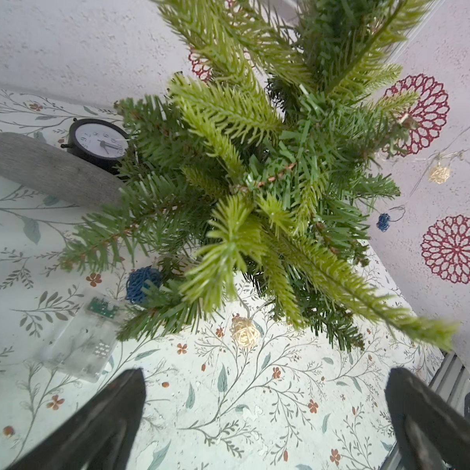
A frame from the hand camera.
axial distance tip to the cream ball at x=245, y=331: 0.225 m
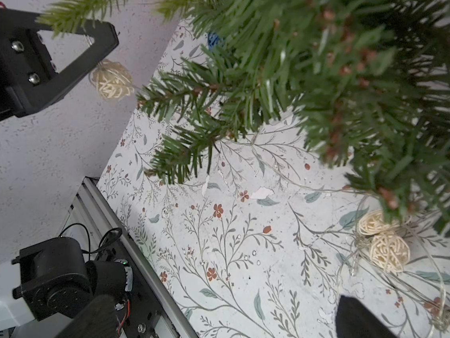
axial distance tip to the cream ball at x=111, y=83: 0.148 m
